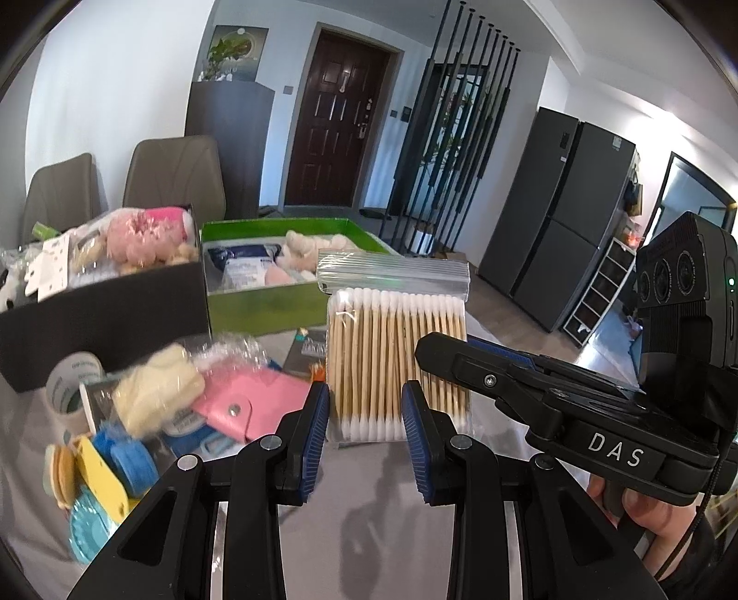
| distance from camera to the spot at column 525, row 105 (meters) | 1.68 |
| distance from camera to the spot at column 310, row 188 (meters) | 2.95 |
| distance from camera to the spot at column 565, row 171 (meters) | 1.60 |
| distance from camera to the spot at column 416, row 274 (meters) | 0.15 |
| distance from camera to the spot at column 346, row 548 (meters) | 0.17 |
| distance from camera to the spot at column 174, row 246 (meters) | 0.23 |
